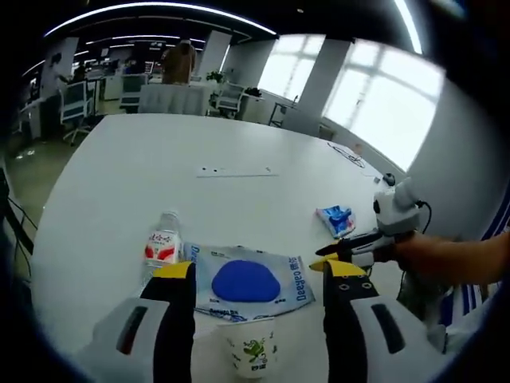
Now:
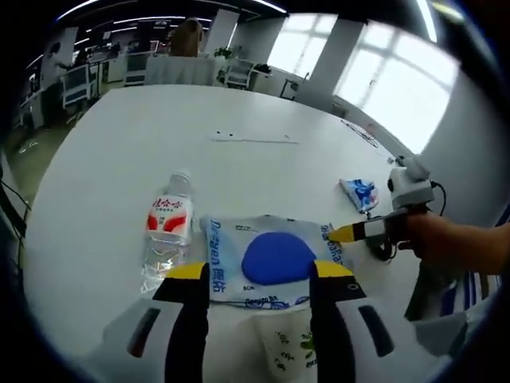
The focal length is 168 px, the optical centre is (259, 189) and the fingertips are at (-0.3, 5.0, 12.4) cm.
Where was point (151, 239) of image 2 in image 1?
[149, 264]
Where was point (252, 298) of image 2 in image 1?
[215, 308]
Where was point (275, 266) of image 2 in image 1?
[240, 286]
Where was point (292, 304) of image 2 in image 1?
[250, 319]
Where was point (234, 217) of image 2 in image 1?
[212, 245]
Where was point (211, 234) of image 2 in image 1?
[191, 256]
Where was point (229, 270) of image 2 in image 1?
[202, 286]
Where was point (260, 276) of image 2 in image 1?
[225, 292]
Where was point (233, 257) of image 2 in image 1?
[206, 276]
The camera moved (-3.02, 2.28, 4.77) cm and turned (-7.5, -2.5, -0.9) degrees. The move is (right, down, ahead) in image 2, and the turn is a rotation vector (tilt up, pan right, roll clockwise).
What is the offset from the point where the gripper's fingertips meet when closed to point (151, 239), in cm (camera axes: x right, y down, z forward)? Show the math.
In image 1: (149, 264)
Lens distortion: too large to triangulate
Estimated depth ≈ 13.0 cm
Right of the camera ≈ -10.2 cm
Down from the camera ≈ 4.7 cm
Offset = (right, down, depth) - fingertips = (-10.2, 4.7, 13.0) - (-0.3, 5.0, 12.4) = (-9.9, -0.3, 0.6) cm
Between the fingers? no
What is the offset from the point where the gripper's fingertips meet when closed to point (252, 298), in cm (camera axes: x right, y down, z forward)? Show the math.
In image 1: (215, 308)
Lens distortion: too large to triangulate
Estimated depth ≈ 16.4 cm
Right of the camera ≈ -0.9 cm
Down from the camera ≈ 12.4 cm
Offset = (right, down, depth) - fingertips = (-0.9, 12.4, 16.4) - (-0.3, 5.0, 12.4) = (-0.6, 7.4, 4.0) cm
Between the fingers? no
